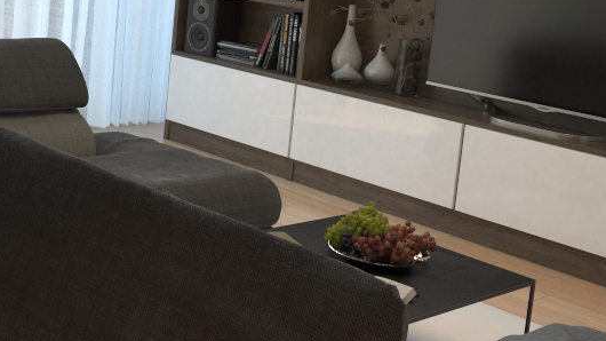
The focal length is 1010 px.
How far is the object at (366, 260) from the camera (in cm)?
295.9
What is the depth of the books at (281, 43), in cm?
540.7
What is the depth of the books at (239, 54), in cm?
565.8
